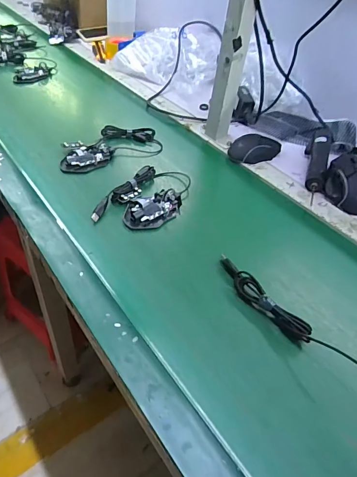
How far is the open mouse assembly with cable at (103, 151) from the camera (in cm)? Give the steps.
Edge pixels: (60, 168), (160, 142)
Actual size ≈ 22.4 cm
Size in the image = √((160 − 60)² + (168 − 142)²) = 103 px
Focal length ≈ 350 px
Distance = focal length × actual size / size in the image = 350 × 22.4 / 103 = 76.1 cm
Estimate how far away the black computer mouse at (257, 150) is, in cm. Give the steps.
Edge pixels: (229, 145), (279, 152)
Actual size ≈ 10.8 cm
Size in the image = √((279 − 229)² + (152 − 145)²) = 50 px
Distance = focal length × actual size / size in the image = 350 × 10.8 / 50 = 75.6 cm
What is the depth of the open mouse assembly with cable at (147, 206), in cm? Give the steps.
Edge pixels: (93, 210), (180, 210)
Actual size ≈ 15.9 cm
Size in the image = 180 − 93 = 87 px
Distance = focal length × actual size / size in the image = 350 × 15.9 / 87 = 64.0 cm
